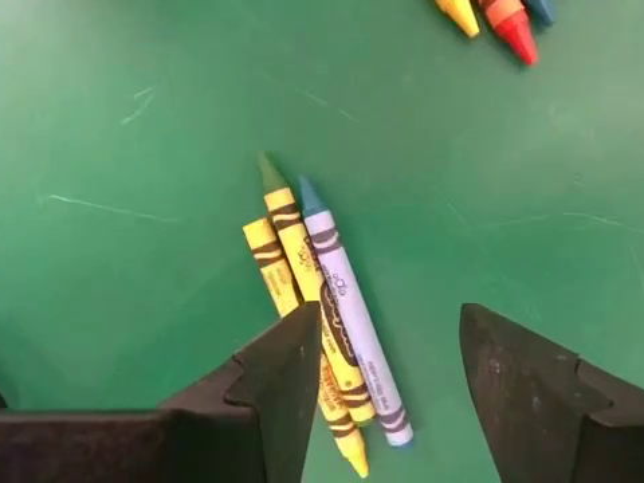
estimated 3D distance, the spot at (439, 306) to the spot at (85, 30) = 0.14 m
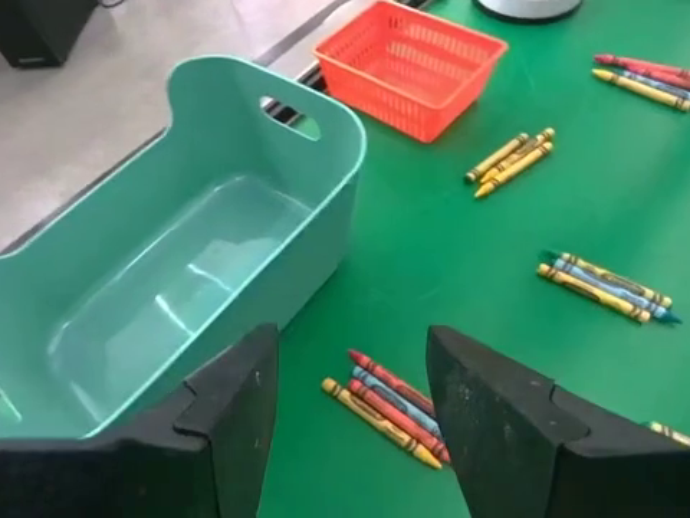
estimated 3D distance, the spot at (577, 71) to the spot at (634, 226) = 0.20 m
